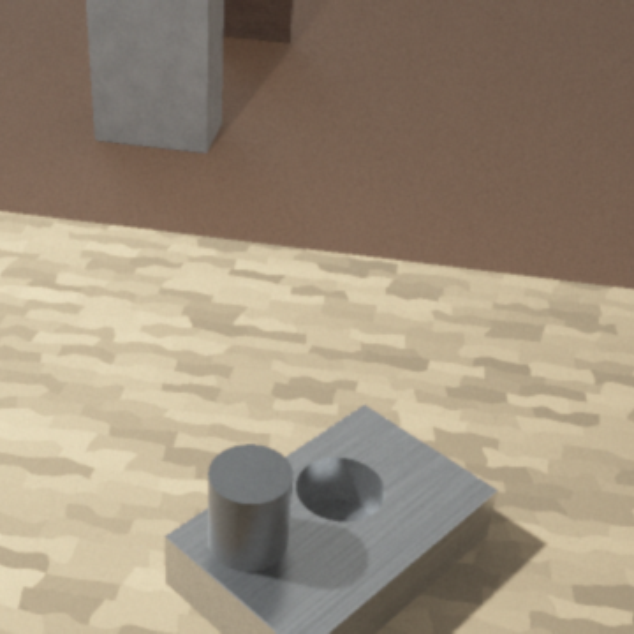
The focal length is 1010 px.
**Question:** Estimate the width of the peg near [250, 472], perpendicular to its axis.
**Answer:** About 3 cm

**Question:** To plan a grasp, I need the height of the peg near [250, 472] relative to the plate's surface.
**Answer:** About 4 cm

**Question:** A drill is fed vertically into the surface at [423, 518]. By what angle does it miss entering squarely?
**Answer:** About 0°

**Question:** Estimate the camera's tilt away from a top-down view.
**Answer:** About 55°

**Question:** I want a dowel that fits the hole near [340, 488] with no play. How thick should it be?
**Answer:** About 4 cm

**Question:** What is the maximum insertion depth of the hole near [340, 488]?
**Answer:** About 3 cm

